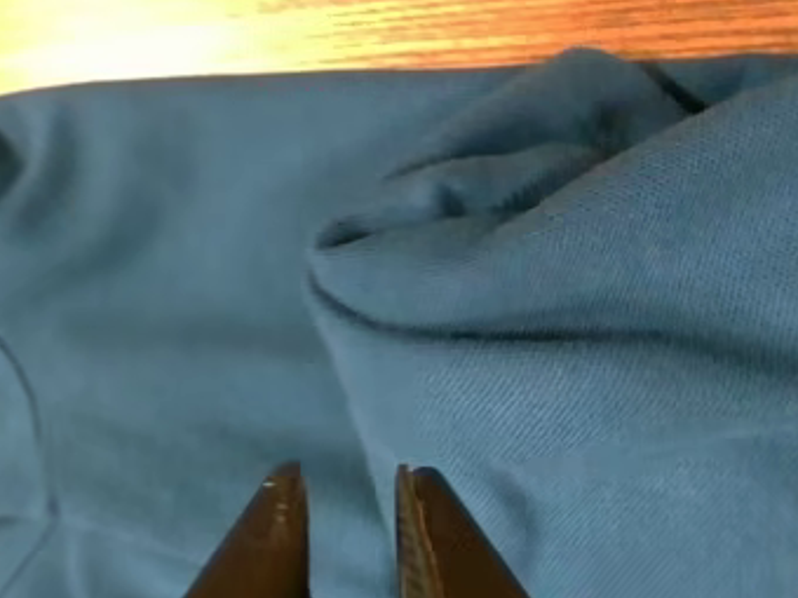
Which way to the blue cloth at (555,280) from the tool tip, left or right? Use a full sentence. Relative to the gripper, the blue cloth is on the right.
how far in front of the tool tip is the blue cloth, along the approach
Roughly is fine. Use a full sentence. Only counting the approach direction, the blue cloth is forward of the fingertip plane by 74 millimeters.
